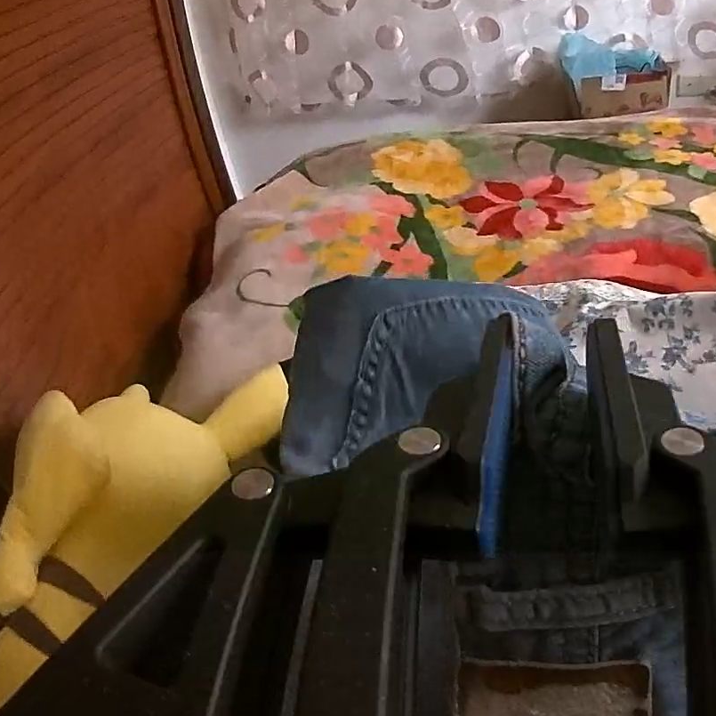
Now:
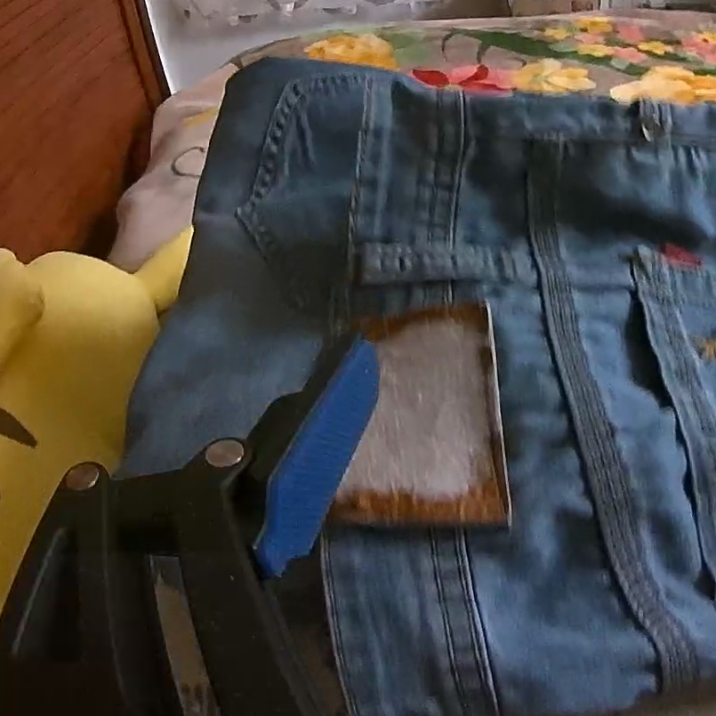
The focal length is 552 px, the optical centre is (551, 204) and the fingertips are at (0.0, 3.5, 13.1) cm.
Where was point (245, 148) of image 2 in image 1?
[335, 386]
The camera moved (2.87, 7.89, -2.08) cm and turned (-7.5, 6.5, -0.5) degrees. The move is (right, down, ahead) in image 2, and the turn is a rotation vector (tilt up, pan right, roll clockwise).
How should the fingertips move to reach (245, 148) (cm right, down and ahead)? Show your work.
Same point in image 1: (335, 386)
Lens distortion: too large to triangulate
Depth: about 24.1 cm
Right of the camera: about -15.1 cm
Down from the camera: about -2.8 cm
Offset = (right, down, depth) - fingertips = (-15.1, -2.8, 24.1) - (0.0, 3.5, 13.1) = (-15.1, -6.3, 11.0) cm
Between the fingers? no
